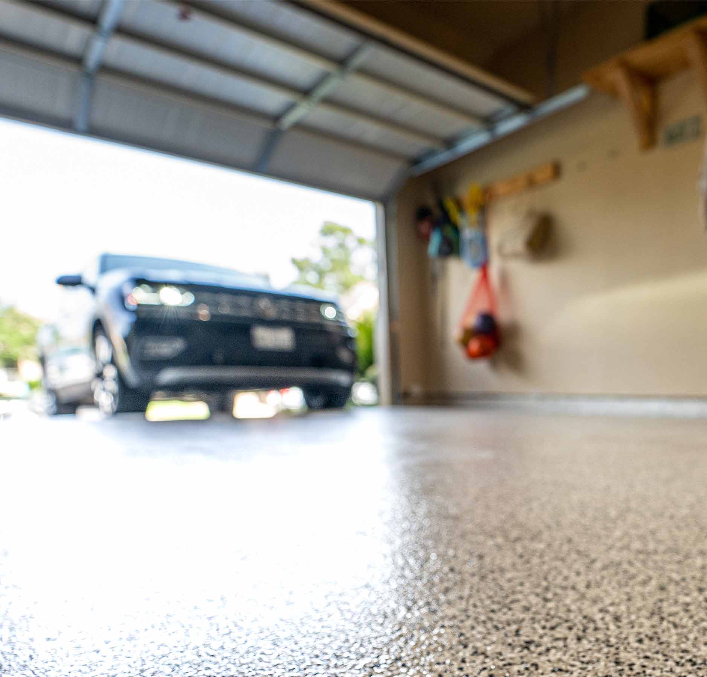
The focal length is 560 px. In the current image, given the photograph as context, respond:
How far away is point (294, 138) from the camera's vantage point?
525 cm

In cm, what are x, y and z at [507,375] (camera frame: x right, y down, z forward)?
(150, 36, 545)

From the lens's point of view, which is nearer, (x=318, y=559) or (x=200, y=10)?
(x=318, y=559)

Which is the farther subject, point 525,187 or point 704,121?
point 525,187

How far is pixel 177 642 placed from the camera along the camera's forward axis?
41 cm

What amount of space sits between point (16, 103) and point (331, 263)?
9.67m

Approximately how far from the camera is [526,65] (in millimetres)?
5488

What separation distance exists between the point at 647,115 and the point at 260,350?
353 centimetres

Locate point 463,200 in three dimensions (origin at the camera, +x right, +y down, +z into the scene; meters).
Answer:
(1.17, -1.48, 6.02)

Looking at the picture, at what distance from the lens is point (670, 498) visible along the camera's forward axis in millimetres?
980

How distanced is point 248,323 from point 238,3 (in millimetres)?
2118

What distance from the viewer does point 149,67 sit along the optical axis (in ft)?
13.6

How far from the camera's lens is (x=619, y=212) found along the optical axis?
15.1 ft

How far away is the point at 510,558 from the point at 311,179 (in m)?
5.36

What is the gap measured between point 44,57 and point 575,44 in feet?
14.3

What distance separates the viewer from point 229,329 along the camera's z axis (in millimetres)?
3498

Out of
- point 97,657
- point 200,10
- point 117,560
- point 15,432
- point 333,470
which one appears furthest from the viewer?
point 200,10

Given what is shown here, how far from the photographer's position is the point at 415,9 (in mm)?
5203

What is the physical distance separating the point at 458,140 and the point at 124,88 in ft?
10.3

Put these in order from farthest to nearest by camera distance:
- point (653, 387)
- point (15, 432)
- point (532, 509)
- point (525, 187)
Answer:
1. point (525, 187)
2. point (653, 387)
3. point (15, 432)
4. point (532, 509)

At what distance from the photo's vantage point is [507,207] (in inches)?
219

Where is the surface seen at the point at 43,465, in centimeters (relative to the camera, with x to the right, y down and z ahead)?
(-82, 34, 149)

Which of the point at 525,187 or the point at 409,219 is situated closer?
the point at 525,187
